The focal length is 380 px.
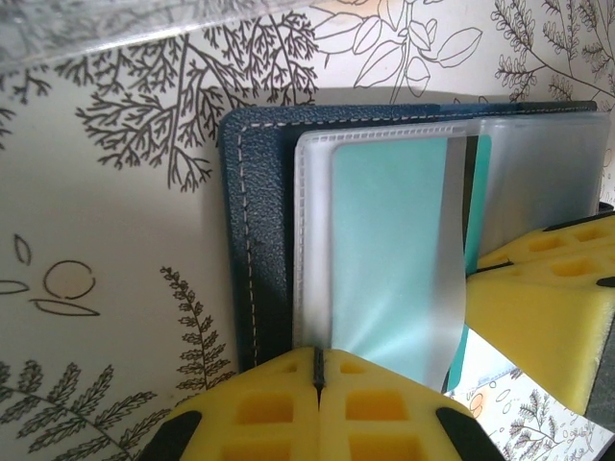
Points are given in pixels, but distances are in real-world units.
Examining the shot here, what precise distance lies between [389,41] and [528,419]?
0.202 metres

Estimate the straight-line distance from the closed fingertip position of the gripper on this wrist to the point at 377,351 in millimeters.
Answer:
18

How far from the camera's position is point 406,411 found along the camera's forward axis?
64mm

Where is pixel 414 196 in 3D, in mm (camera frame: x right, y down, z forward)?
(26, -9, 94)

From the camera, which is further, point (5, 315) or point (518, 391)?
point (518, 391)

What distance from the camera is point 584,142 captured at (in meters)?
0.137

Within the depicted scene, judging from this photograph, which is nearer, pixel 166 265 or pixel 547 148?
pixel 166 265

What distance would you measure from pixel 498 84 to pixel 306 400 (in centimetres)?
11.0

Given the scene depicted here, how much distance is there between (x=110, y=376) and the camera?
0.072 meters

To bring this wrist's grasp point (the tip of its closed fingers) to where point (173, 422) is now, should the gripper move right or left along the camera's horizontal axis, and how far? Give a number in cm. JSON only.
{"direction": "left", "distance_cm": 2.5}

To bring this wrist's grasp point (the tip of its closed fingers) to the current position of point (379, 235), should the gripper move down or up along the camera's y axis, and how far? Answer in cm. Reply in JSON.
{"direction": "up", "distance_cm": 3.3}

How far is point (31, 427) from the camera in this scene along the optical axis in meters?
0.066

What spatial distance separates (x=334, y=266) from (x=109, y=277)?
0.152ft

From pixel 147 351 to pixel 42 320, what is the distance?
1.9 centimetres

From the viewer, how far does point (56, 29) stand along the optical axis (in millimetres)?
55

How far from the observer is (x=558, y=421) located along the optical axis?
22.3 centimetres

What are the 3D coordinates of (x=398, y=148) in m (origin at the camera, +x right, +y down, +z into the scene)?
(0.021, -0.019, 0.088)

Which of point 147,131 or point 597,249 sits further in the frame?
point 597,249

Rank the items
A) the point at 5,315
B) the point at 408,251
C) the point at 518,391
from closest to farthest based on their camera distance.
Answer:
the point at 5,315 < the point at 408,251 < the point at 518,391

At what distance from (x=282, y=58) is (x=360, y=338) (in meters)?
0.069

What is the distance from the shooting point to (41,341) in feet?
0.209

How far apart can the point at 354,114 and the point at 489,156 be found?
0.159 ft

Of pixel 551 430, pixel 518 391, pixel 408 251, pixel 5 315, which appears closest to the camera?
pixel 5 315

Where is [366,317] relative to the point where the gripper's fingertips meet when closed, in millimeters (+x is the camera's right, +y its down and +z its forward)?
(13, -12, 3)

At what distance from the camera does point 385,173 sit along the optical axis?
88 mm

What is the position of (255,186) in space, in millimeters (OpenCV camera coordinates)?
(-11, -9, 75)

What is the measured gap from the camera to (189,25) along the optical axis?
65 mm
